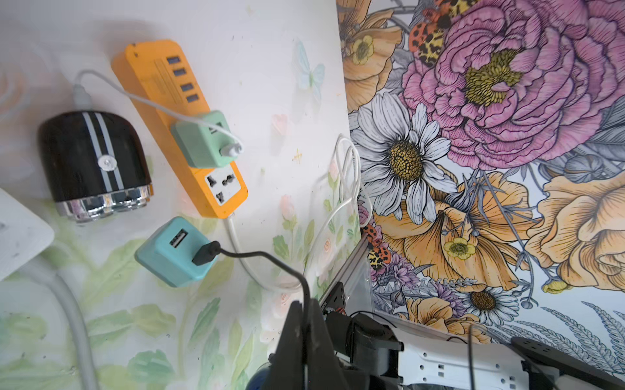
What depth does the camera see the surface at 462,250 at in centimeters? Digits only. -> 59.4
What is the distance between the mint-green adapter @ 202,139 and the long orange plastic power strip @ 148,67, measured point to point in centimeters? Digits only. -> 7.3
how much behind the mint-green adapter @ 202,139 is the surface at 418,351
Give it in centimeters. Digits only. -> 19.9
depth of the black striped shaver @ 94,162
Give it in centimeters. Digits only. -> 14.5
between the surface at 411,18 and the long orange plastic power strip @ 148,67 which is further from camera -> surface at 411,18
